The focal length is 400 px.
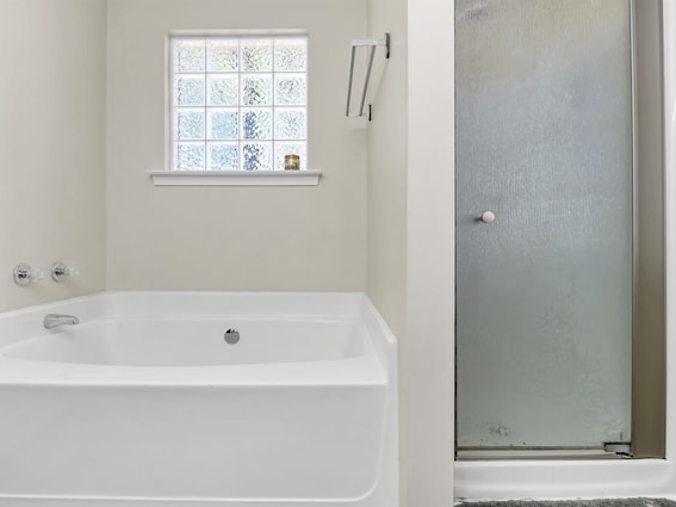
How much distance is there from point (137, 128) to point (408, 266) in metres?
1.65

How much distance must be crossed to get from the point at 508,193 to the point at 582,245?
30 centimetres

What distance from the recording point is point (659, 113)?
1.30m

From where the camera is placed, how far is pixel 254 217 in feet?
6.38

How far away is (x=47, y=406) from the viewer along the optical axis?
0.91m

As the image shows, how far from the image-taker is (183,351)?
1808 mm

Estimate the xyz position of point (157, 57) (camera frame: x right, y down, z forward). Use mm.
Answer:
(-887, -962, 1917)

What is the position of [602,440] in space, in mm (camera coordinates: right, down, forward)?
(864, 612, 1320)

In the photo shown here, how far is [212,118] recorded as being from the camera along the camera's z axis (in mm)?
2066

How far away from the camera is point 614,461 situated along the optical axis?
127 centimetres

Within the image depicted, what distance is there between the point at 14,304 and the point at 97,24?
1.34m

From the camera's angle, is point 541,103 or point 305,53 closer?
point 541,103

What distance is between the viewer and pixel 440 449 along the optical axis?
94cm

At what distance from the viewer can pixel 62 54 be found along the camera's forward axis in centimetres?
157

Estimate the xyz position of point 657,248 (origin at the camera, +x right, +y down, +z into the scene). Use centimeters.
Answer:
(102, -2, 130)

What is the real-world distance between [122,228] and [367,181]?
1.23m

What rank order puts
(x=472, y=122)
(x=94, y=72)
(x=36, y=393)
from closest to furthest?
(x=36, y=393)
(x=472, y=122)
(x=94, y=72)

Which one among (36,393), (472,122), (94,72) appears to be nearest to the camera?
(36,393)

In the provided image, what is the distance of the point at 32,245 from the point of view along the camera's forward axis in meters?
1.41

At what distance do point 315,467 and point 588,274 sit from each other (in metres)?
1.05

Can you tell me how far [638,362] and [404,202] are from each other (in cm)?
100

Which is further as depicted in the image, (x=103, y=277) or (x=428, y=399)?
(x=103, y=277)

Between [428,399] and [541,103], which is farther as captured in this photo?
[541,103]
